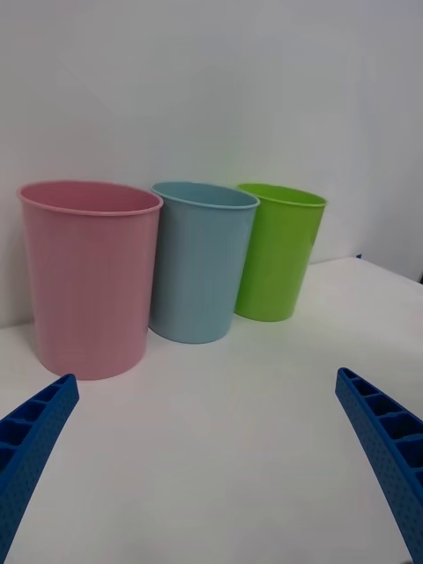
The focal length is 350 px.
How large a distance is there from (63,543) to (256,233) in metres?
0.463

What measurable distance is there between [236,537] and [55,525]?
0.500ft

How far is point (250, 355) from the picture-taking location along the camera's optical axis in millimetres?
541

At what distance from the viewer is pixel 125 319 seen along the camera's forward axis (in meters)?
0.429

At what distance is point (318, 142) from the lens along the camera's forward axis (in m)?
0.758

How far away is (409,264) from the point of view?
4.606 ft

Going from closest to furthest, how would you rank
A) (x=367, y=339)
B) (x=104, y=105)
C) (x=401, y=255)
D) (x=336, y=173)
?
(x=104, y=105) < (x=367, y=339) < (x=336, y=173) < (x=401, y=255)

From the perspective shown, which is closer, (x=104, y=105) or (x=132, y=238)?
(x=132, y=238)

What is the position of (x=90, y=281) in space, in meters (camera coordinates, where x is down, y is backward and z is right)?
(-0.002, -0.382, -0.132)

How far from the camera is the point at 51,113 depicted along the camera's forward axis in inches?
17.22

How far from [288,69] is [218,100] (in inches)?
6.61

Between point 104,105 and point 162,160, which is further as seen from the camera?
point 162,160

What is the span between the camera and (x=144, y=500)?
0.313 m

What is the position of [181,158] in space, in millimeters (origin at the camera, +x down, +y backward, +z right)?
(-209, -575, -47)

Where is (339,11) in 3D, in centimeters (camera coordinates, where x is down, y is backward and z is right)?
(-50.8, -63.8, 24.1)

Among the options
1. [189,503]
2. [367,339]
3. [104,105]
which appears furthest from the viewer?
[367,339]

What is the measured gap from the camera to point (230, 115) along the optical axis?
0.595m

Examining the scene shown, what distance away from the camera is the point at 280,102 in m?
0.649

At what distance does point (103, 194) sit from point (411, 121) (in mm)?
899

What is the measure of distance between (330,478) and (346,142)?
2.411ft

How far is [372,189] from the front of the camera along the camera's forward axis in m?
0.981

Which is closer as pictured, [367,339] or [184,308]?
[184,308]

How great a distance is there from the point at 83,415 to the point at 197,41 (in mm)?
537
